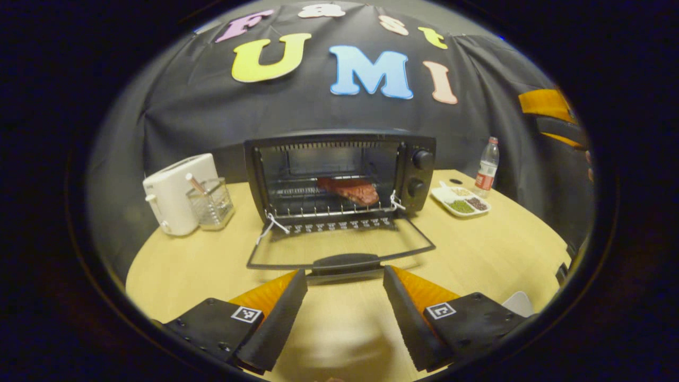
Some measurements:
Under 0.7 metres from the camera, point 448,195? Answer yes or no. yes
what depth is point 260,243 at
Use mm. roughly 301 millimetres
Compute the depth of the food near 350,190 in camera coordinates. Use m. roughly 0.340 metres
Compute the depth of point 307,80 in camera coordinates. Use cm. roughly 50.6 centimetres
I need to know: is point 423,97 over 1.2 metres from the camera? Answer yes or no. no
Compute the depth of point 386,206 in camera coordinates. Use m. roughly 0.368 metres
